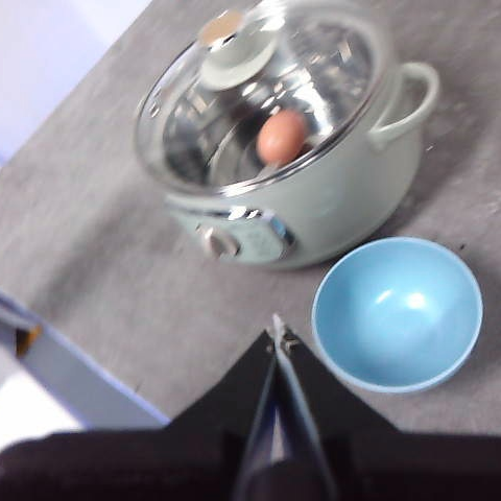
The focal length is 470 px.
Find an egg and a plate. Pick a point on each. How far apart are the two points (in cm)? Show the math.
Egg: at (283, 138), depth ≈ 43.9 cm
Plate: at (396, 311), depth ≈ 38.0 cm
Offset in the image plane ≈ 17.9 cm
Depth offset = 43.9 - 38.0 = 5.9 cm
Straight-line distance = sqrt(offset in the image plane^2 + depth offset^2) = sqrt(17.9^2 + 5.9^2) = 18.8 cm
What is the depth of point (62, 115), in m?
0.81
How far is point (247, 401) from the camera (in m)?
0.09
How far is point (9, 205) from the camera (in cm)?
72.6
